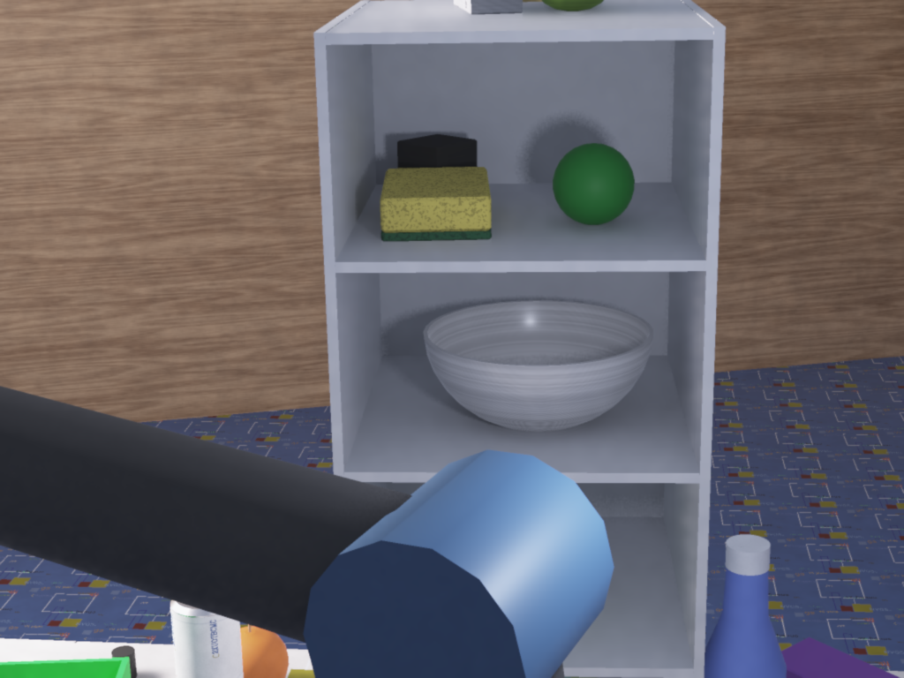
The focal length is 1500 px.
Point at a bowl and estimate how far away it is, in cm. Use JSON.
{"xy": [538, 343], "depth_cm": 116.2}
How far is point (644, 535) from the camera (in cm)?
124.3
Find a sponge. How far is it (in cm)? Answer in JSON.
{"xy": [435, 204], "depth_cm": 100.6}
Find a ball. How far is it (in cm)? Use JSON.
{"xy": [593, 184], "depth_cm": 101.7}
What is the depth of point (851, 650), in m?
2.977
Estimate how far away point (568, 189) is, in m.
1.025
